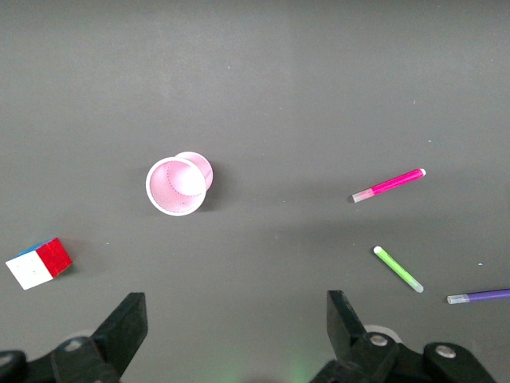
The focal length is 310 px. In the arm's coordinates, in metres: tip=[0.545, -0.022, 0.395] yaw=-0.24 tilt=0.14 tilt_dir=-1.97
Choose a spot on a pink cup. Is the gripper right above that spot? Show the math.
Pink cup: pixel (178, 186)
Where the gripper would land: (256, 179)
Gap right in the picture ≈ -0.138 m
Gap up in the picture ≈ -0.007 m
Picture right, in the arm's axes = (cos(yaw), sin(yaw)) = (cos(-0.24), sin(-0.24)) = (0.971, -0.238)
Picture up, in the arm's axes = (-sin(yaw), cos(yaw)) = (0.238, 0.971)
Move = gap right * picture right + gap up * picture up = -0.138 * (0.971, -0.238) + (-0.007) * (0.238, 0.971) = (-0.136, 0.026) m
Goal = tip + move = (0.545, -0.022) + (-0.136, 0.026) = (0.409, 0.004) m
Distance to move = sqrt((-0.136)^2 + 0.026^2) = 0.138 m
Lined up (within 0.02 m)? 0.138 >= 0.02, so no
